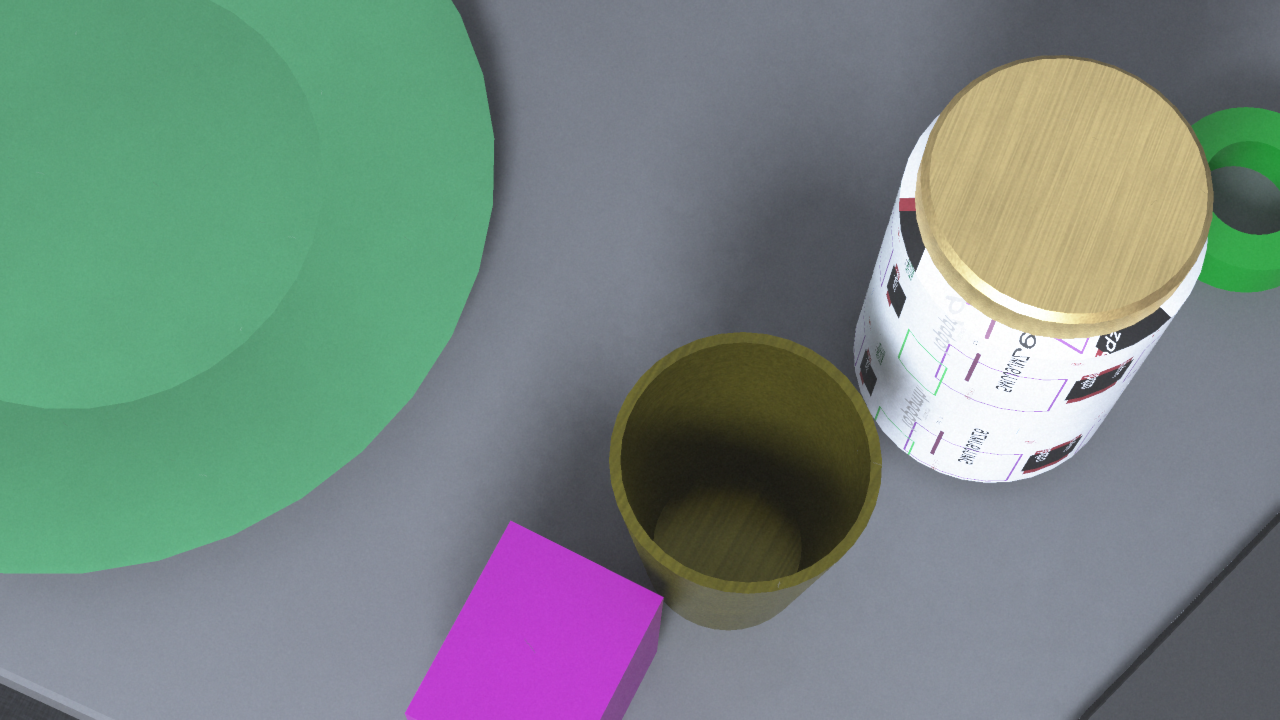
Question: Guess how far the cup at (743,474) is from the lens.
Answer: 687 mm

Question: Determine the distance from the jar at (1030,265) to the cup at (743,474).
Answer: 147 mm

Question: Estimate the distance that separates the spot at pixel (183,219) and the spot at pixel (495,681).
Answer: 201 mm

Question: If I'm looking through this camera, how far away is the spot at pixel (1055,503)?
Answer: 691 mm

Question: Guess how far the jar at (1030,265) is from the lens.
Answer: 570 mm

Question: Who is nearer to the camera, the spot at pixel (495,681) or the spot at pixel (183,219)?
Answer: the spot at pixel (495,681)

